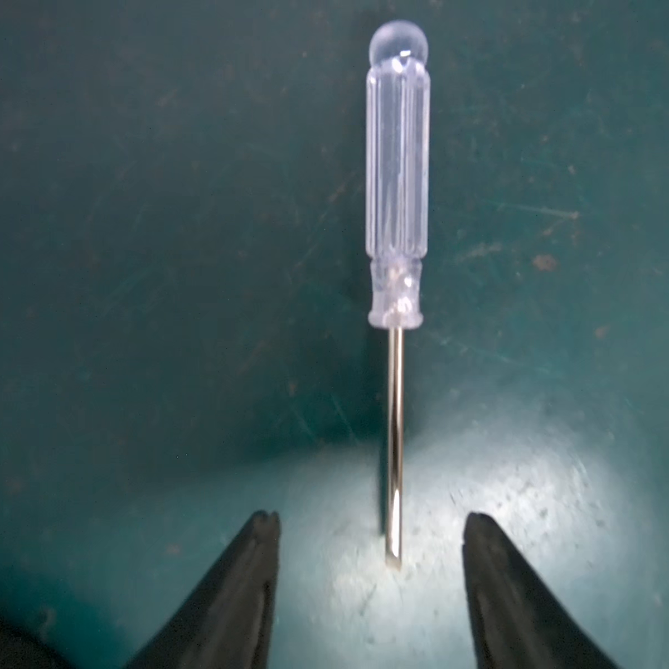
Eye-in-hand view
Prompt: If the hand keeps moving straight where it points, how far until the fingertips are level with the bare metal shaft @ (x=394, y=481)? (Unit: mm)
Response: 21 mm.

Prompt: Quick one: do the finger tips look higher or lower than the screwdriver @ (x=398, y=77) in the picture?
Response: Lower.

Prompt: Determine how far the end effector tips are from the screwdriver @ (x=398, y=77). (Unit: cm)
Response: 11.3 cm.

